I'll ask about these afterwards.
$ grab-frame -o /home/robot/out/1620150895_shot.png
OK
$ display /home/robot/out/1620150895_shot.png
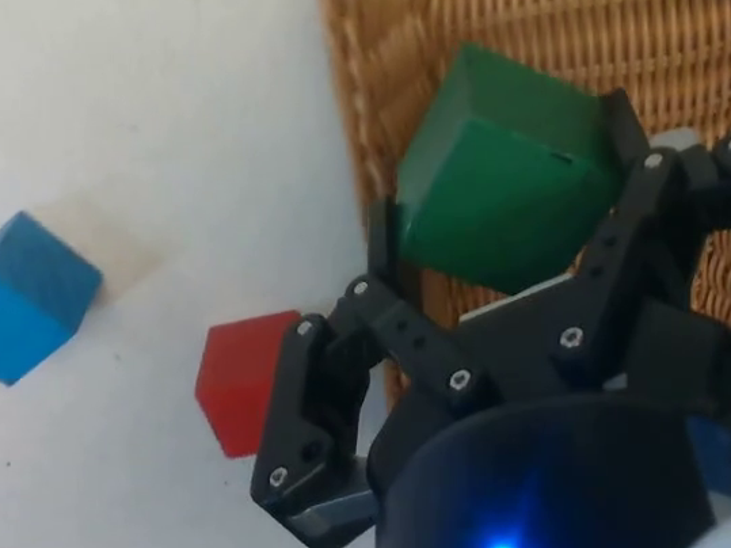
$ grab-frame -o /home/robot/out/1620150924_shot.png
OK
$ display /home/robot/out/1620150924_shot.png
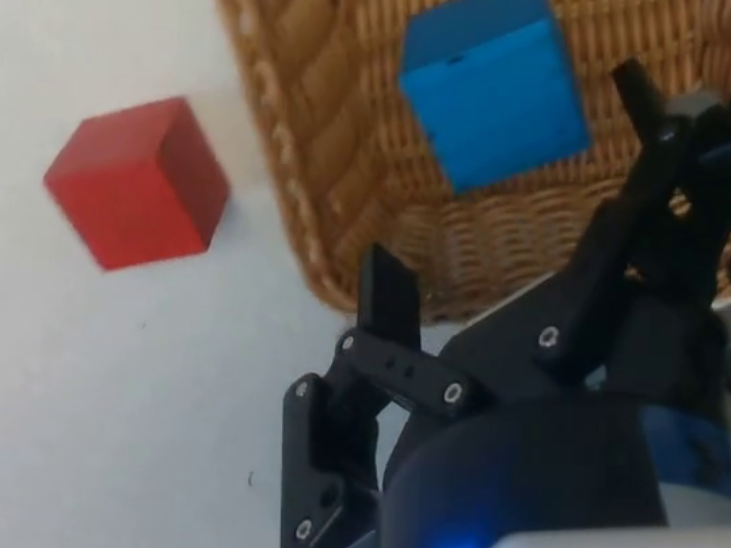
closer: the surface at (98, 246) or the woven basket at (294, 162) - The woven basket at (294, 162).
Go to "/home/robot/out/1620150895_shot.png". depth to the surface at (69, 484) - 51.1cm.
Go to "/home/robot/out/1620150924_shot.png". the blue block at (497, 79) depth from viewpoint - 26.3cm.
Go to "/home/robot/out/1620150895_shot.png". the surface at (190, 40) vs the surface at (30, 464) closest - The surface at (190, 40).
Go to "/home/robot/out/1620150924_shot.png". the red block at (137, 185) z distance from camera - 32.2cm.
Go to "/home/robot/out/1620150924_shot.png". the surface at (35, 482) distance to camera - 53.9cm.
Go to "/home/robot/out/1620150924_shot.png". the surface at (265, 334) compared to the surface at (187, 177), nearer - The surface at (187, 177).
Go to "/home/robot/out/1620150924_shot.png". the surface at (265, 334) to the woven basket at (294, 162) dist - 16.0cm.
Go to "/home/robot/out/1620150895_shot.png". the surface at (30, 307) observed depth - 37.0cm.
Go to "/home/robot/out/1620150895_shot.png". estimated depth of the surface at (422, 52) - 33.6cm.
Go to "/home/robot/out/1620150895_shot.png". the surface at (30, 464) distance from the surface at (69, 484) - 2.7cm.
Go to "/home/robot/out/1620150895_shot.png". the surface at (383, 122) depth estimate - 31.4cm.
